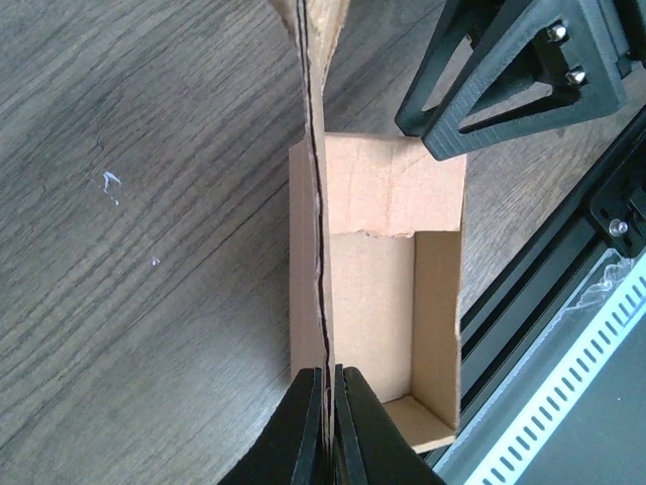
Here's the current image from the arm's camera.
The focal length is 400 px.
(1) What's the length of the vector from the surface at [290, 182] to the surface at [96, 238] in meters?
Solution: 0.137 m.
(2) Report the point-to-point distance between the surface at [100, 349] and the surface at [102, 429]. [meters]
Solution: 0.055 m.
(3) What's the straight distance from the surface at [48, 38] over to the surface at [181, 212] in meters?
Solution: 0.140 m.
